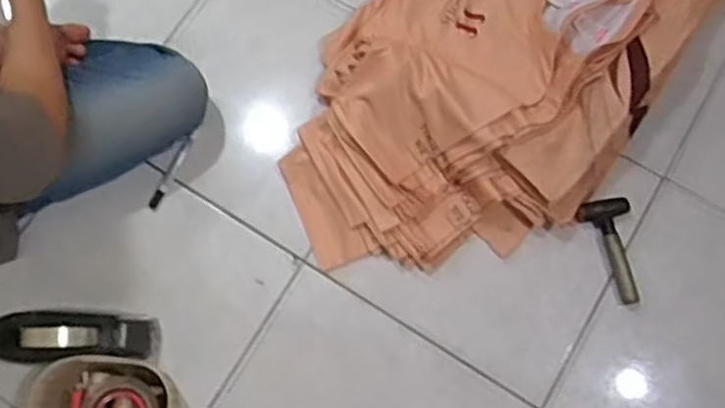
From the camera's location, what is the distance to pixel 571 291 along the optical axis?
104.5 cm

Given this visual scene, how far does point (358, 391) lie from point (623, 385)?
36.0 cm

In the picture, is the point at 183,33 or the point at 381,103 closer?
the point at 381,103

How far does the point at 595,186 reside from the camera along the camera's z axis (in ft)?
3.478

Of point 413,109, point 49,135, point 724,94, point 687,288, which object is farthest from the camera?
point 724,94

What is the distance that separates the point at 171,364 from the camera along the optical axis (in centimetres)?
104.9

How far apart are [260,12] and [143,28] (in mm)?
194

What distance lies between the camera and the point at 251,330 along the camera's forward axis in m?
1.046

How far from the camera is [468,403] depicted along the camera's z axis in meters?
1.017

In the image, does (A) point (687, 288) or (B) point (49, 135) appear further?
(A) point (687, 288)

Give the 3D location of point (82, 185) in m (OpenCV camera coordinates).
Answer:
(-0.408, -0.028, 1.048)

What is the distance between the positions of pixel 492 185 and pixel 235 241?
38.3 cm

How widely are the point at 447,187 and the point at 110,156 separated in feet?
1.618

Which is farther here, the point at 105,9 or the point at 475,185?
the point at 105,9

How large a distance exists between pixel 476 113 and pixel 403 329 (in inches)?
12.54

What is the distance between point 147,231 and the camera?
1.085 m

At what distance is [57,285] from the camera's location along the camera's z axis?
1073 mm

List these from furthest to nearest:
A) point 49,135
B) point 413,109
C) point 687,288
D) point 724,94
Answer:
point 724,94 > point 687,288 > point 413,109 > point 49,135

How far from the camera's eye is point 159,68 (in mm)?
1025

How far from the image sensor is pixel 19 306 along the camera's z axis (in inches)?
41.81

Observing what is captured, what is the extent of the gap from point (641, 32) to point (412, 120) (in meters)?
0.345

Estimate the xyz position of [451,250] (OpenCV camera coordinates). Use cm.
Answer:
(12.8, 6.5, 105.6)

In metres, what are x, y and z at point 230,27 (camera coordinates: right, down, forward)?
(-0.219, -0.292, 1.172)
